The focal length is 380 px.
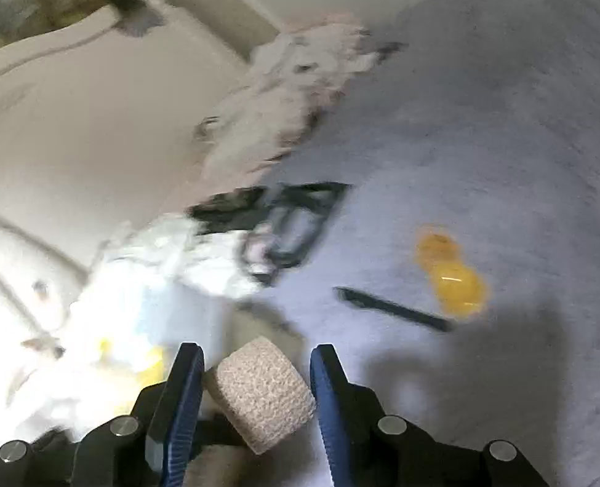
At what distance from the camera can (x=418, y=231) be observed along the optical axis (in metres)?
0.35

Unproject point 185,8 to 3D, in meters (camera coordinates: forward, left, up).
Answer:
(1.061, 0.361, 0.799)

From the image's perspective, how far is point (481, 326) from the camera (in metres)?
0.24

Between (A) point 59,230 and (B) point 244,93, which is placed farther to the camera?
(B) point 244,93

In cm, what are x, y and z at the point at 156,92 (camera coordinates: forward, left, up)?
(93.8, 38.8, 42.4)

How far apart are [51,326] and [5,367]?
127 mm

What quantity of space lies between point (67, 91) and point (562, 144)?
986mm

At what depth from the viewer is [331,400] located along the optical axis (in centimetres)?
8.6

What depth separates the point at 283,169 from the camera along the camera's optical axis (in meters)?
0.73

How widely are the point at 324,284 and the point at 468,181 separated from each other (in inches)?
7.33

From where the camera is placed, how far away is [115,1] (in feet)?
2.96

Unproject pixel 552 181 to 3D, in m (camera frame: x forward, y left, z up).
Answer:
(0.256, -0.207, 0.051)

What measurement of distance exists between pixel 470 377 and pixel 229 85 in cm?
112.7

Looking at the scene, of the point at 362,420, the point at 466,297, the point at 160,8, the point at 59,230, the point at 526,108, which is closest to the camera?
the point at 362,420

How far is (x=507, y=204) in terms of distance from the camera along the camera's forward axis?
0.28 m

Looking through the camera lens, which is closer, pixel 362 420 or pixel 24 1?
pixel 362 420

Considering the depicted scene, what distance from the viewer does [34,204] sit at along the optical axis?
0.66 metres

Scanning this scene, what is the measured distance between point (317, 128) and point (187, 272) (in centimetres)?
39.8

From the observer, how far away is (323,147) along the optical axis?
665 mm

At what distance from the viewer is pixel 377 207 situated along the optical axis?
0.42 m

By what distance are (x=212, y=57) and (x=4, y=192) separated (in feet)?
2.53

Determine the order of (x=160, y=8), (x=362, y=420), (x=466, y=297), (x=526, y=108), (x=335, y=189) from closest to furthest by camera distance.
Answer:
(x=362, y=420) → (x=466, y=297) → (x=526, y=108) → (x=335, y=189) → (x=160, y=8)

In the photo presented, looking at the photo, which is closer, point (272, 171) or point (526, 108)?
point (526, 108)
